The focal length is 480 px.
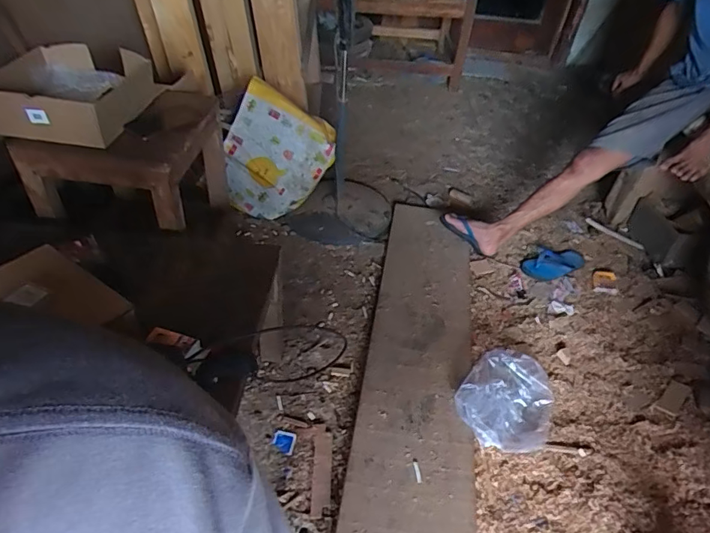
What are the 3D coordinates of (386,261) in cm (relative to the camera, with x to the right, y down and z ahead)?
(10.2, -1.6, 154.4)

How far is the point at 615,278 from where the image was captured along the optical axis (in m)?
1.61

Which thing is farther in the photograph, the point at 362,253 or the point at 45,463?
the point at 362,253

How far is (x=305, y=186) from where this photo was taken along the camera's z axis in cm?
156.2

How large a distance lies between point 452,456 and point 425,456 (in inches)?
2.41

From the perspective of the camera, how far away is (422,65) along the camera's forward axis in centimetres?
259.1

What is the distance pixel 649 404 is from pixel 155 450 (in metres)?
1.38

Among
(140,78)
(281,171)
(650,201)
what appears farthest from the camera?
(650,201)

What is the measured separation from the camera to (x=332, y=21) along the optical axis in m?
2.43

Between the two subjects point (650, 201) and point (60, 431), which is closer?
point (60, 431)

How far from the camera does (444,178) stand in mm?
2010

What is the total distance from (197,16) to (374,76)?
4.424 ft

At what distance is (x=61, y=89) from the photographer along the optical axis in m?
1.15

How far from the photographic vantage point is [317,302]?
1.40 m

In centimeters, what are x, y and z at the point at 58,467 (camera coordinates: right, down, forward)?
(-9.7, 6.6, 15.7)

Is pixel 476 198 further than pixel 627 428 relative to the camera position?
Yes

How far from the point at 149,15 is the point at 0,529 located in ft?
4.93

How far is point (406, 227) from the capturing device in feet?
5.46

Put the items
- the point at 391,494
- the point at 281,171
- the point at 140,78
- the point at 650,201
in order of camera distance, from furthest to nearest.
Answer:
the point at 650,201 → the point at 281,171 → the point at 140,78 → the point at 391,494

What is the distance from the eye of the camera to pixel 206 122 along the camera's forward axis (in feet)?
3.76

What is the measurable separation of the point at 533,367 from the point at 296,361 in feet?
2.00

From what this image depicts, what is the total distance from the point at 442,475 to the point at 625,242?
3.935 feet

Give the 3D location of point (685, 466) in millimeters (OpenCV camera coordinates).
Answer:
(757, 457, 1104)
